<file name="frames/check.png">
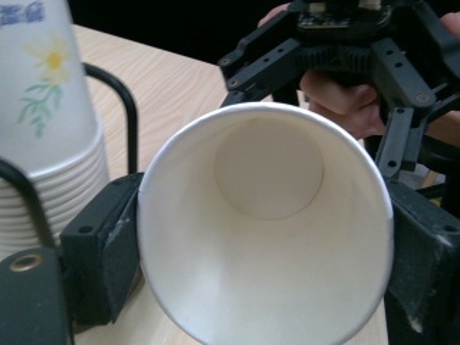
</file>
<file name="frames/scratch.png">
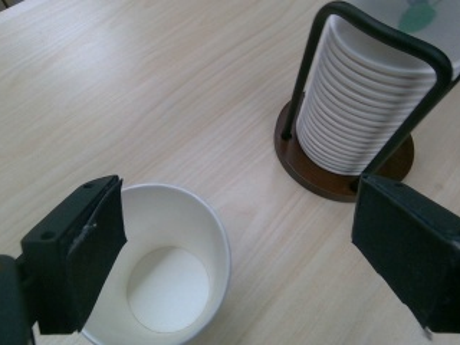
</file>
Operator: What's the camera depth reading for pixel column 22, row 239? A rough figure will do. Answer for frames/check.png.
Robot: 14 centimeters
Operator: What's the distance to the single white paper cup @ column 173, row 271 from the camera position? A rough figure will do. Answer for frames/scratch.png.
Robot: 21 centimeters
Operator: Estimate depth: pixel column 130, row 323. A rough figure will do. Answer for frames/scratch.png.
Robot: 18 centimeters
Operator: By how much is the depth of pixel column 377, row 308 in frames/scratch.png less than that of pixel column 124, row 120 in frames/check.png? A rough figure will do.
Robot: 16 centimeters
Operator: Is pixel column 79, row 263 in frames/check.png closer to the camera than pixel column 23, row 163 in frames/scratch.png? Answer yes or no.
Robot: Yes
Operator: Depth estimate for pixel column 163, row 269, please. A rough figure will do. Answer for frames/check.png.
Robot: 9 centimeters
